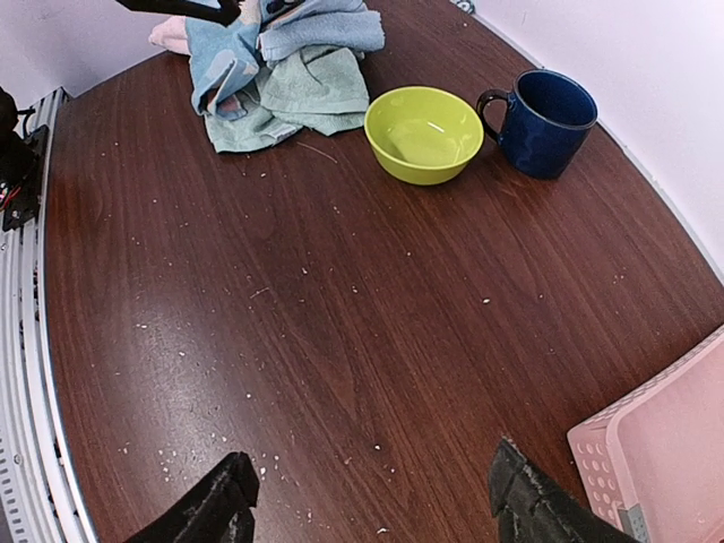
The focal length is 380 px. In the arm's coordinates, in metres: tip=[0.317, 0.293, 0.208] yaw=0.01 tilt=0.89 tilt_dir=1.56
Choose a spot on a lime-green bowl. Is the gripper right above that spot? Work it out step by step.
Lime-green bowl: at (423, 130)
Spot straight below the gripper: (369, 460)
Gap right in the picture ~ 0.061 m
Gap up in the picture ~ 0.313 m
Picture right, in the arm's axes = (cos(yaw), sin(yaw)) = (cos(0.01), sin(0.01)) = (1.000, 0.010)
Picture up, in the arm's axes = (-sin(yaw), cos(yaw)) = (-0.010, 1.000)
Move = gap right * picture right + gap up * picture up = 0.061 * (1.000, 0.010) + 0.313 * (-0.010, 1.000) = (0.058, 0.314) m
New position = tip + move = (0.317, 0.293) + (0.058, 0.314) = (0.375, 0.607) m
Distance to move = sqrt(0.058**2 + 0.314**2) = 0.319 m
Lined up (within 0.02 m)? 0.319 >= 0.02, so no
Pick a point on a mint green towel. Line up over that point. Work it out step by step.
Mint green towel: at (315, 89)
Spot straight below the gripper: (369, 460)
Gap right in the picture ~ -0.055 m
Gap up in the picture ~ 0.364 m
Picture right, in the arm's axes = (cos(yaw), sin(yaw)) = (cos(0.01), sin(0.01)) = (1.000, 0.010)
Picture up, in the arm's axes = (-sin(yaw), cos(yaw)) = (-0.010, 1.000)
Move = gap right * picture right + gap up * picture up = -0.055 * (1.000, 0.010) + 0.364 * (-0.010, 1.000) = (-0.059, 0.363) m
New position = tip + move = (0.317, 0.293) + (-0.059, 0.363) = (0.258, 0.656) m
Distance to move = sqrt((-0.059)**2 + 0.363**2) = 0.368 m
Lined up before the move (within 0.02 m)? 0.368 >= 0.02, so no
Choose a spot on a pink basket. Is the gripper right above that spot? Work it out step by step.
Pink basket: at (649, 453)
Spot straight below the gripper: (369, 460)
Gap right in the picture ~ 0.250 m
Gap up in the picture ~ -0.027 m
Picture right, in the arm's axes = (cos(yaw), sin(yaw)) = (cos(0.01), sin(0.01)) = (1.000, 0.010)
Picture up, in the arm's axes = (-sin(yaw), cos(yaw)) = (-0.010, 1.000)
Move = gap right * picture right + gap up * picture up = 0.250 * (1.000, 0.010) + (-0.027) * (-0.010, 1.000) = (0.250, -0.025) m
New position = tip + move = (0.317, 0.293) + (0.250, -0.025) = (0.567, 0.268) m
Distance to move = sqrt(0.250**2 + (-0.025)**2) = 0.251 m
Lined up (within 0.02 m)? 0.251 >= 0.02, so no
